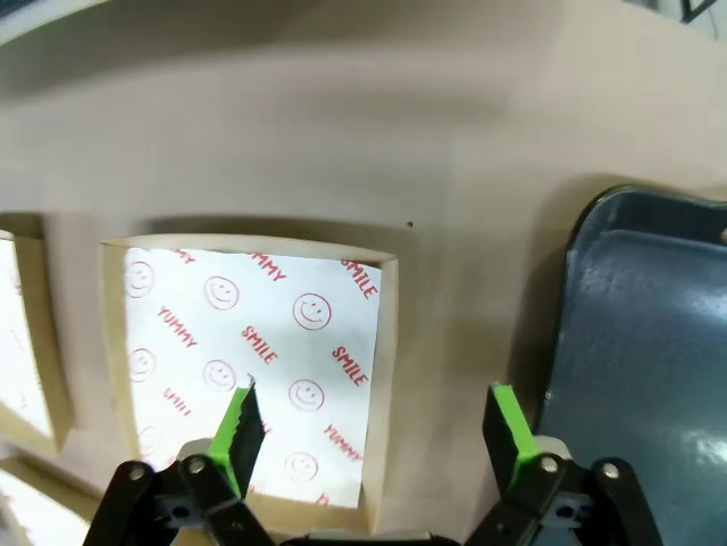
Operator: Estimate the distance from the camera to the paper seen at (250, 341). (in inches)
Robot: Approx. 7.6 inches.
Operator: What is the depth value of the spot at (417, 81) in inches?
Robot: Approx. 6.3 inches.
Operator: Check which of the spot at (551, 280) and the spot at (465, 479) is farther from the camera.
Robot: The spot at (465, 479).
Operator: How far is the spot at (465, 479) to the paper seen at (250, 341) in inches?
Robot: Approx. 5.3 inches.
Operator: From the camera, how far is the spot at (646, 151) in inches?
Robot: Approx. 6.2 inches.
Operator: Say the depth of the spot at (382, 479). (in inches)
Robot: Approx. 8.1 inches.
